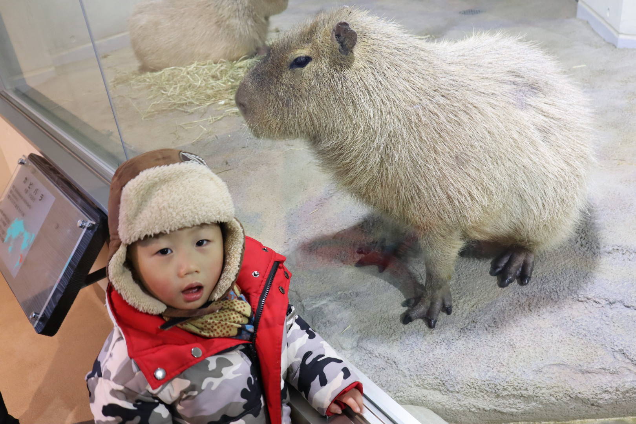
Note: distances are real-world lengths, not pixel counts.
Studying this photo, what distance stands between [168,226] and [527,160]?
1.15 m

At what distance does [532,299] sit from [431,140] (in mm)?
649

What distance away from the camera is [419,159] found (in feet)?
4.91

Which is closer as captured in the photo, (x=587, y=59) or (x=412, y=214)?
(x=412, y=214)

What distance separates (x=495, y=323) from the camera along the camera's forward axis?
5.18 ft

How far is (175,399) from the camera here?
1032 millimetres

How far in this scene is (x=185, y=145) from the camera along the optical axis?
229 centimetres

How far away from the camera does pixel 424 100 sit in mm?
1497

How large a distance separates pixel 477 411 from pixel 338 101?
0.98 m

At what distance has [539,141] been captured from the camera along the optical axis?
5.15ft

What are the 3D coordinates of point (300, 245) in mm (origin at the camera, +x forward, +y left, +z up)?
(1935, 68, -130)

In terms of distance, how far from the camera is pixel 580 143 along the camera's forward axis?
5.53ft

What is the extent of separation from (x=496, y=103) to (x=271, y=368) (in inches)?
40.8

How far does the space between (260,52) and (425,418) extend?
148cm

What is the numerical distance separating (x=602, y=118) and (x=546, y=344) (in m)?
1.16

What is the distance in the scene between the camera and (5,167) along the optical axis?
9.02ft

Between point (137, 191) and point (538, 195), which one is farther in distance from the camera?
point (538, 195)

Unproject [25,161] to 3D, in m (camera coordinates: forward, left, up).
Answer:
(2.05, 1.22, 0.21)

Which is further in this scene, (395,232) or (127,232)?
(395,232)

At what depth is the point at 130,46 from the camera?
7.12ft

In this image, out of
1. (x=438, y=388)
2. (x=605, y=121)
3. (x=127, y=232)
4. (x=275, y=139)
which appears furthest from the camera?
(x=605, y=121)

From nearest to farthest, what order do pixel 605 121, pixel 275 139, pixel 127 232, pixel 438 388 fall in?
pixel 127 232
pixel 438 388
pixel 275 139
pixel 605 121

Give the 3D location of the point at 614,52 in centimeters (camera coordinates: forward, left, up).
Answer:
(226, -135, 73)
